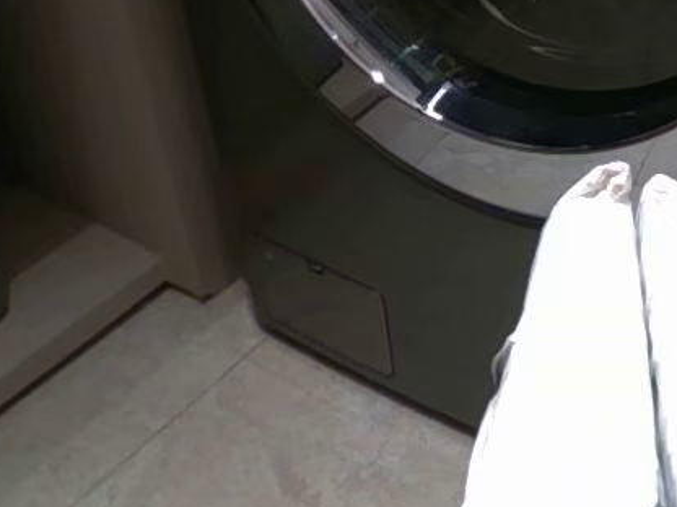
**Question:** What is the distance between the camera and the spot at pixel (98,51)? [cm]
**Answer:** About 105.4 centimetres

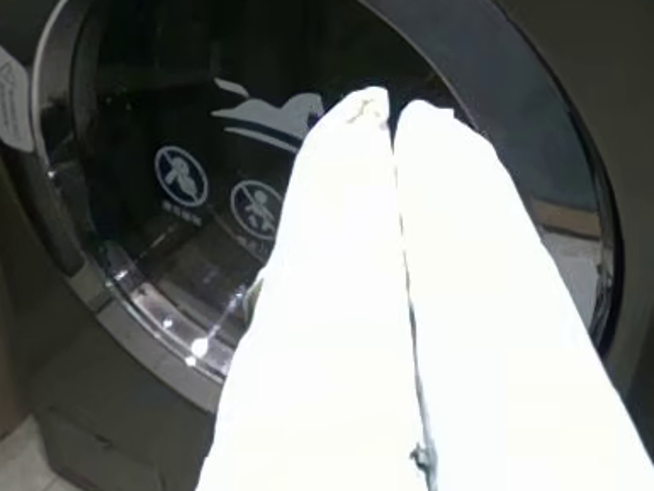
**Question:** What is the distance between the camera and the spot at pixel (26,228)? [cm]
**Answer:** About 103.3 centimetres

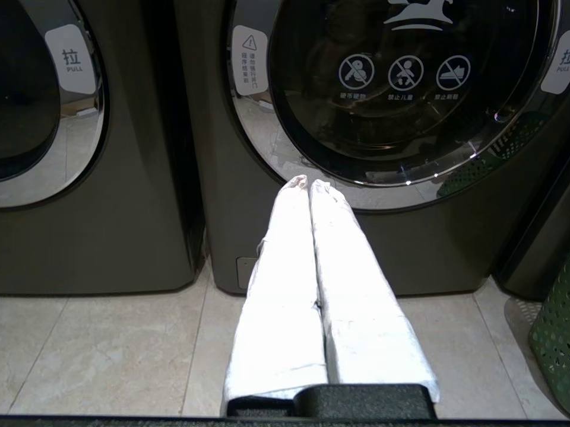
**Question:** What is the distance between the camera and the spot at pixel (215,23)? [cm]
**Answer:** About 53.7 centimetres

